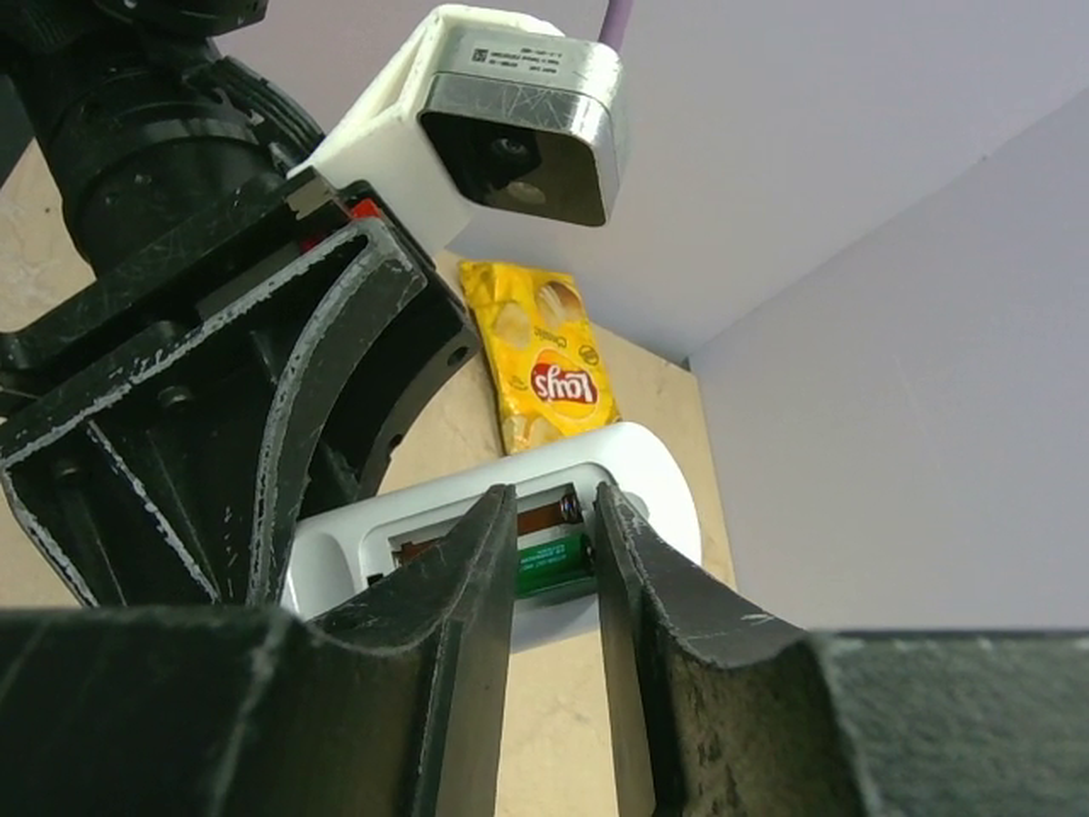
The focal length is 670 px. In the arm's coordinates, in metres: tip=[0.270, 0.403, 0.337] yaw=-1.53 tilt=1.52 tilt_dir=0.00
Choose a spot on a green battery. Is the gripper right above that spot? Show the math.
Green battery: at (548, 564)
Spot straight below the gripper: (551, 499)
Error right in the picture ≈ 0.000 m
Error up in the picture ≈ -0.014 m
Picture right, in the arm's axes = (cos(yaw), sin(yaw)) = (cos(-1.53), sin(-1.53)) = (0.041, -0.999)
Picture up, in the arm's axes = (-sin(yaw), cos(yaw)) = (0.999, 0.041)
Move = error right · picture right + error up · picture up = 0.000 · (0.041, -0.999) + (-0.014) · (0.999, 0.041) = (-0.014, -0.001) m
Target = tip + move = (0.270, 0.403) + (-0.014, -0.001) = (0.256, 0.402) m
Length of the move = √((-0.014)² + (-0.001)²) = 0.014 m
Lined up (within 0.02 m)? 0.014 < 0.02, so yes
